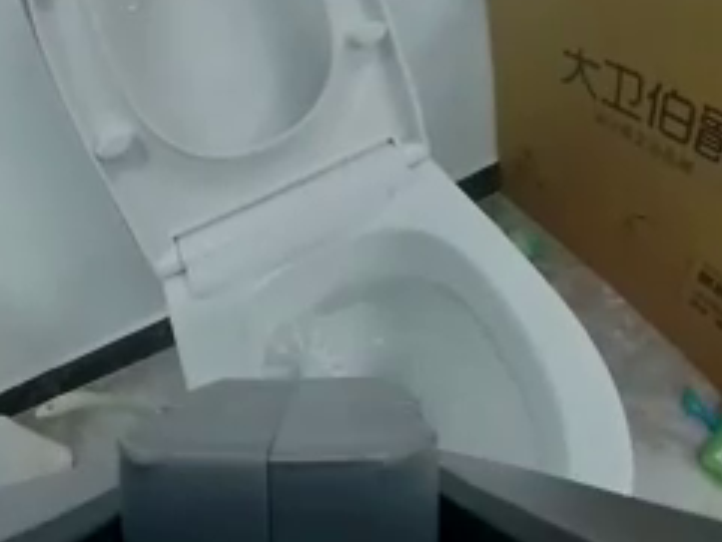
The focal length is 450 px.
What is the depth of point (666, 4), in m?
0.447
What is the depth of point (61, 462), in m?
0.859
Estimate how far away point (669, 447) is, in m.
0.560
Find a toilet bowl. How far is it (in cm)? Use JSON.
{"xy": [211, 19], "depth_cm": 49.7}
